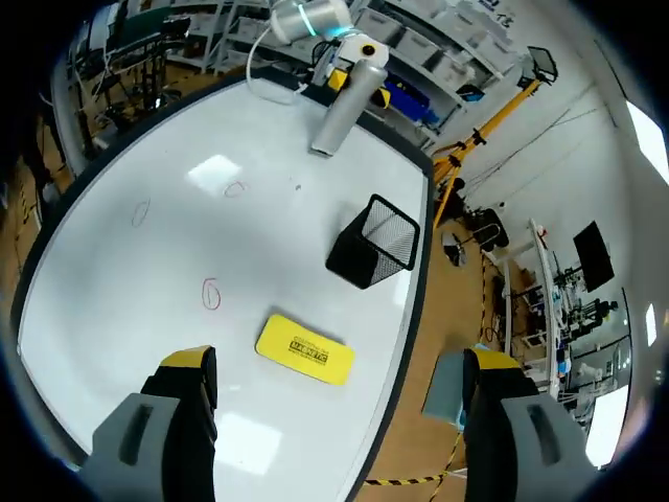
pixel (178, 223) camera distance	23.2 cm
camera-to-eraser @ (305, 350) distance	22.3 cm
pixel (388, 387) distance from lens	27.2 cm
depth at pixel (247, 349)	21.8 cm
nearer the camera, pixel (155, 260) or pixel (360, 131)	pixel (155, 260)
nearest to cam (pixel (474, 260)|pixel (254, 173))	pixel (254, 173)
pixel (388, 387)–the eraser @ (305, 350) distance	14.6 cm
